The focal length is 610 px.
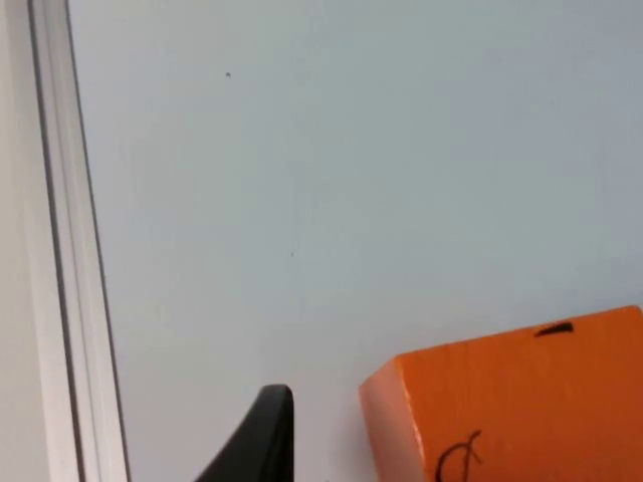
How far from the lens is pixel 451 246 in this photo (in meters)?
0.188

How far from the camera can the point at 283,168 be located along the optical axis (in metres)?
0.191

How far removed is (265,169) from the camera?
0.623 ft

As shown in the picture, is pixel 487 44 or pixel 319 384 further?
pixel 487 44

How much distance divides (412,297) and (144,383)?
7.8 centimetres

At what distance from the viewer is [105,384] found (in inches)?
6.44

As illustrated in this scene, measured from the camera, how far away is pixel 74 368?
16.5cm

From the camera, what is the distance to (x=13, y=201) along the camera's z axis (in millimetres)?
185

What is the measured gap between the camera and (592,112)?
211 mm

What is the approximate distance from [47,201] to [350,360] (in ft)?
0.323

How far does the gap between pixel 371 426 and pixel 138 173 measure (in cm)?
10.0

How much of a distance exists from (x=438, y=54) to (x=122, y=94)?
0.346 ft

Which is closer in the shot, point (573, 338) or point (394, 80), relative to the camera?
point (573, 338)

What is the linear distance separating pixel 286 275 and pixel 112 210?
54 millimetres

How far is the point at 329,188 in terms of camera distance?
0.623ft

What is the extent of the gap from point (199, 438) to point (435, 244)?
0.087 meters

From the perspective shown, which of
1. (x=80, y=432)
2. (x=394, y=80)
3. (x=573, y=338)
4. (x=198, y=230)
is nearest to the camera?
(x=573, y=338)

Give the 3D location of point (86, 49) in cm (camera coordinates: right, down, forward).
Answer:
(-7.6, -6.5, 19.8)

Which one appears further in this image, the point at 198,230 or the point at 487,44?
the point at 487,44

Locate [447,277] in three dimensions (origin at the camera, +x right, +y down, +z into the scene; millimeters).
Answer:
(37, 8, 184)

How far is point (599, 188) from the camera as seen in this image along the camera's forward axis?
20.1cm

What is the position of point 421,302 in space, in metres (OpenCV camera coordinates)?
(0.028, 0.015, 0.180)

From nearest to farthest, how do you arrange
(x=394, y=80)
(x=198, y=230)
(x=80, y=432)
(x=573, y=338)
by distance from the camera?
(x=573, y=338) < (x=80, y=432) < (x=198, y=230) < (x=394, y=80)
